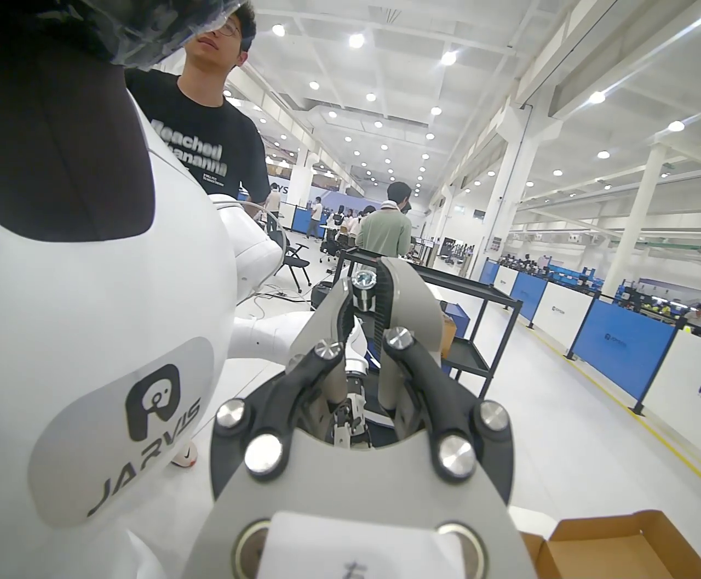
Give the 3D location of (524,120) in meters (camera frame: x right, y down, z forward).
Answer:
(2.319, -2.220, 3.697)

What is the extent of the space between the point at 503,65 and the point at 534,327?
15.137ft

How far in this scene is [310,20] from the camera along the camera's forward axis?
345.2 centimetres

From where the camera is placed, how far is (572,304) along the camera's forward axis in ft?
14.523

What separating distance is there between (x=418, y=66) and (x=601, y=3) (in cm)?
241.6

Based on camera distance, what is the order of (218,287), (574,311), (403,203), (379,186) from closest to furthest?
(218,287)
(403,203)
(574,311)
(379,186)

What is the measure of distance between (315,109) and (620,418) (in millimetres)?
7115

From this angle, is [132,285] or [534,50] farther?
[534,50]

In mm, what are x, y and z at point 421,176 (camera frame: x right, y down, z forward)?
(1487, -2450, 6526)

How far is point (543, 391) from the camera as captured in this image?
2841mm

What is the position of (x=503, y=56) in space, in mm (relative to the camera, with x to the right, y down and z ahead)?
(1858, -2910, 3367)

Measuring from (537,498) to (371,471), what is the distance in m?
2.179

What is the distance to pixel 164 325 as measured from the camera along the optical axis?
13.2 centimetres

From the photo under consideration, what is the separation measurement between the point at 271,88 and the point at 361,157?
96.97 inches

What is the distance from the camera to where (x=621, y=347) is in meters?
3.295

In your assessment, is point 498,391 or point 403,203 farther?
point 498,391

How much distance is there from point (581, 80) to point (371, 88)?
3123mm

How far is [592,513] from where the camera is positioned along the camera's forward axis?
4.680 ft

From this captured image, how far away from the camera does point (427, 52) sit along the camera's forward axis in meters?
3.627

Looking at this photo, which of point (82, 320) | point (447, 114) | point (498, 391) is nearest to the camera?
point (82, 320)

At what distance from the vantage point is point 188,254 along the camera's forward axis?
0.159m

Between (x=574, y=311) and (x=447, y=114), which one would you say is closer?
(x=574, y=311)

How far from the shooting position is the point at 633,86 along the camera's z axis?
297.3cm
